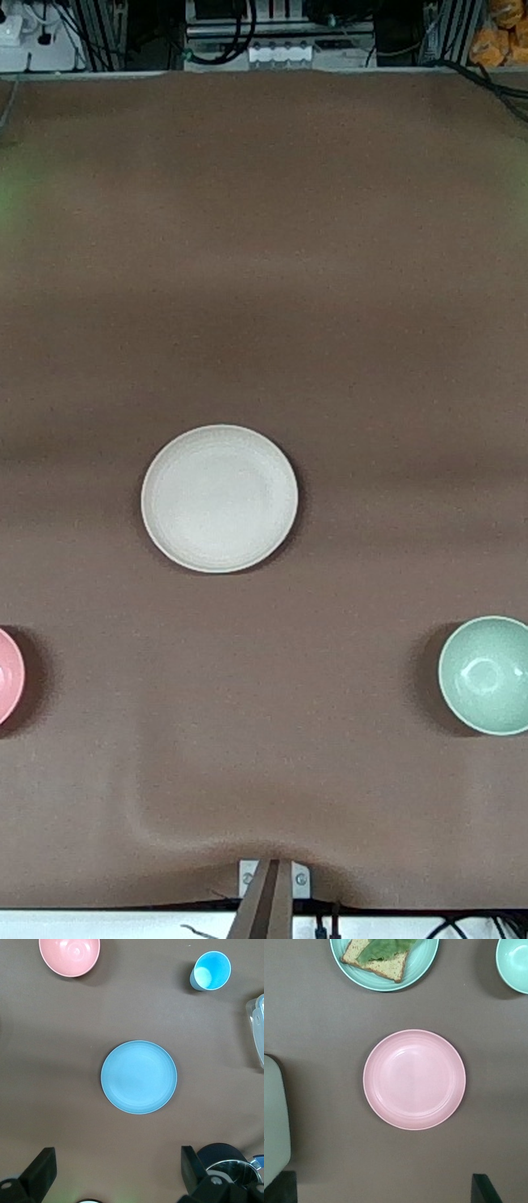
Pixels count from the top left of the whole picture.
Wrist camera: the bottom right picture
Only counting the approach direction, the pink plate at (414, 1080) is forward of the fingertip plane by 44 cm.
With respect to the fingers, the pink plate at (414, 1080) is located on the right.
